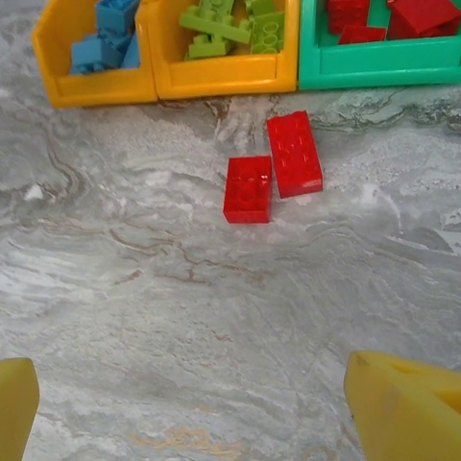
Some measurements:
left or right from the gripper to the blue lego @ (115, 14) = left
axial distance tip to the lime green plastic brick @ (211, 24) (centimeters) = 29.5
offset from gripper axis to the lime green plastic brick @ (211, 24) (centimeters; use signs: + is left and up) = -2.2, 9.6
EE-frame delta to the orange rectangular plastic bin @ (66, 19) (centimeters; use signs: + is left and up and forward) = 12.2, 10.5, 36.4
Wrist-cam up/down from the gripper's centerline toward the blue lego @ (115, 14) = up
